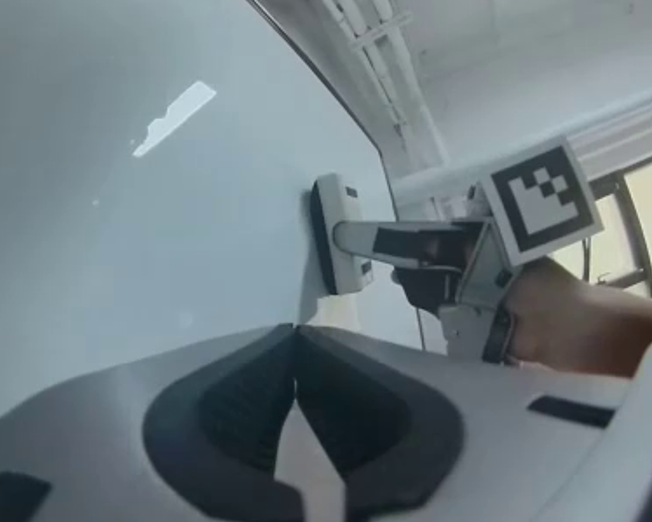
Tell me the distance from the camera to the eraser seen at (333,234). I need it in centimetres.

23.6 centimetres

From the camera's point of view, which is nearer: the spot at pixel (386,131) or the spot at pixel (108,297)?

the spot at pixel (108,297)

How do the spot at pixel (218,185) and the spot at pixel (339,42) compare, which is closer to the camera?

the spot at pixel (218,185)

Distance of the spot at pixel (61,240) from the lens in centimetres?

7.3 centimetres

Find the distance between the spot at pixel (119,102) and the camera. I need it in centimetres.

9.2 centimetres

